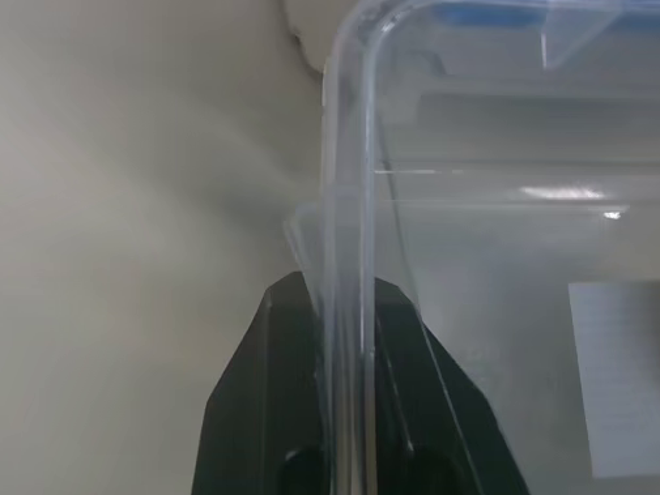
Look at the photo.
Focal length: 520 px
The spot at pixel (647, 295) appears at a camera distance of 4.7 in.
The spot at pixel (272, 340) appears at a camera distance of 2.7 in.
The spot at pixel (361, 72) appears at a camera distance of 3.3 in.
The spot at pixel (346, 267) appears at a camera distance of 3.1 in.
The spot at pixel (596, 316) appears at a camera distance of 4.7 in.
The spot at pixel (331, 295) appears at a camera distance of 3.0 in.
